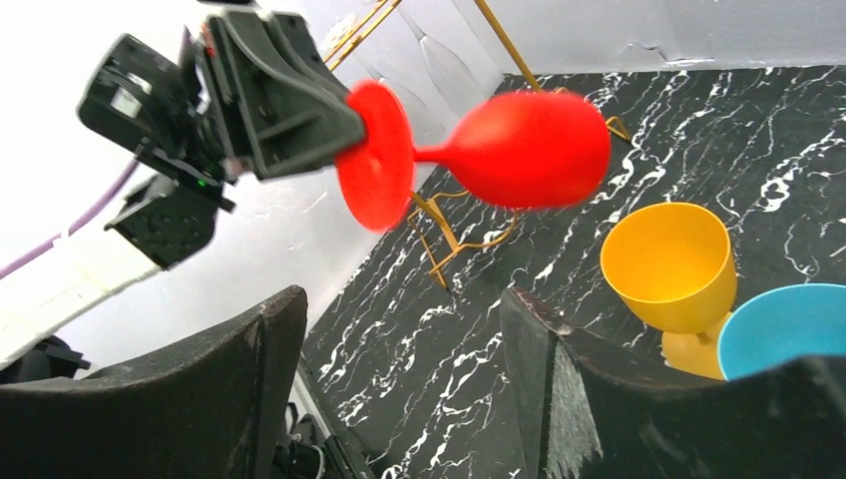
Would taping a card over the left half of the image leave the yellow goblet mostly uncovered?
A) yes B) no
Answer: A
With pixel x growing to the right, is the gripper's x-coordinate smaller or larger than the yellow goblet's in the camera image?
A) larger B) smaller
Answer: B
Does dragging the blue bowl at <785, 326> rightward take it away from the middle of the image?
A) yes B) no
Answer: A
